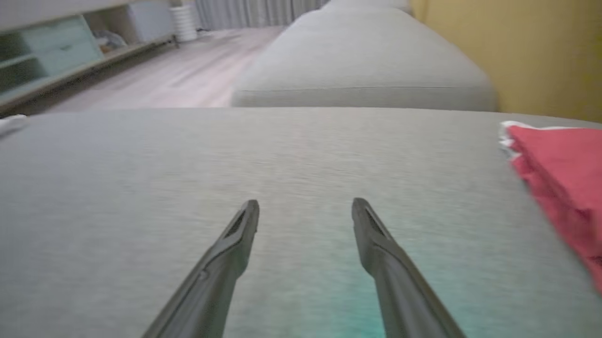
<question>How far from the camera would you say the point at (534, 167) is? Use mm. Roughly is fine. Just the number.</question>
<answer>171</answer>
<question>Is the point at (522, 276) located more distant from the camera compared to the point at (321, 45)? Answer yes or no.</question>
<answer>no</answer>
<question>What depth would a depth sensor at the camera report for the point at (61, 271)? Use mm. Roughly is fine. Just the number.</question>
<answer>142</answer>
<question>i need the depth for the point at (378, 63)
Use mm. Roughly is fine. Just the number.</question>
<answer>474</answer>
<question>Need the farther of the point at (262, 100) and the point at (399, 32) from the camera.</question>
<answer>point at (399, 32)</answer>
